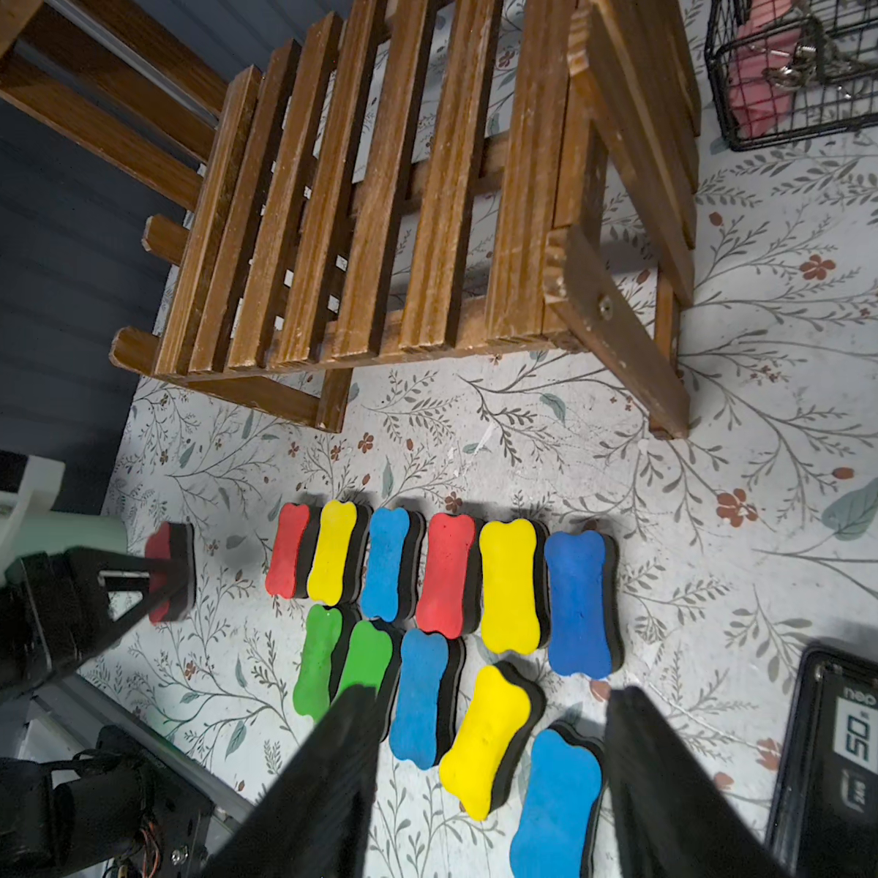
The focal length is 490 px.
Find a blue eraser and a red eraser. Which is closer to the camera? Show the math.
Blue eraser: pixel (549, 849), depth ≈ 24.9 cm
Red eraser: pixel (447, 611), depth ≈ 31.4 cm
Depths: 24.9 < 31.4
Closer to the camera: blue eraser
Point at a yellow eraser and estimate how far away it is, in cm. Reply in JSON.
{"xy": [515, 601], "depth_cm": 29.0}
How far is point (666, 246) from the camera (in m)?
0.244
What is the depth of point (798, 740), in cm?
21.5
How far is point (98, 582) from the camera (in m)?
0.320
